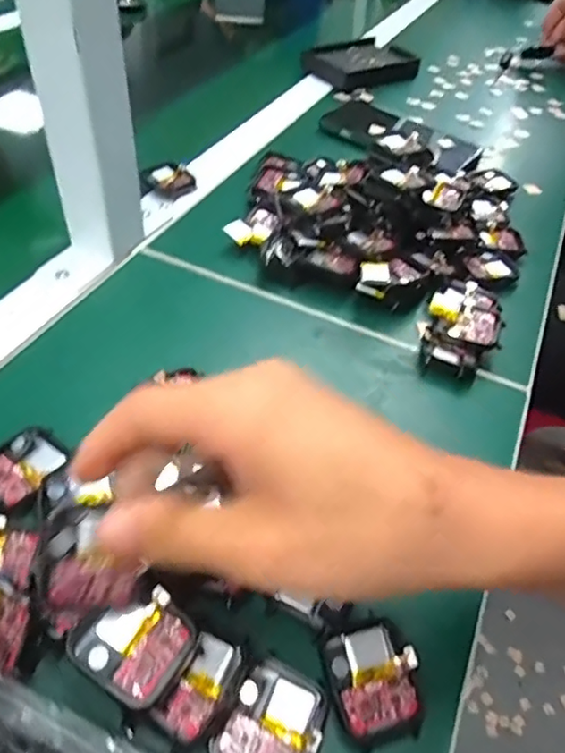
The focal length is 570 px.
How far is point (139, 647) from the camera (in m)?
0.212
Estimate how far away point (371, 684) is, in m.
0.228
